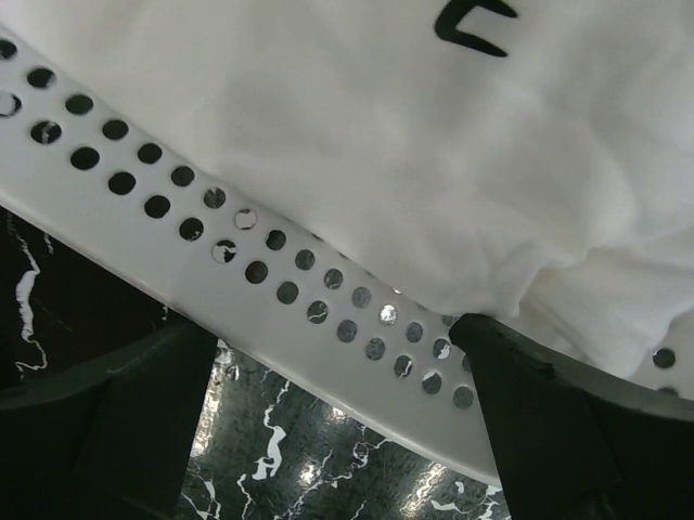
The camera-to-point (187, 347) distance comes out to 11.5 centimeters.
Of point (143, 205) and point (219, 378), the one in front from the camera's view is point (143, 205).
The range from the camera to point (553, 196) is 12.5 centimeters.
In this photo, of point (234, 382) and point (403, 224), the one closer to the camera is point (403, 224).
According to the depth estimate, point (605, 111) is 11.7 centimeters from the camera.
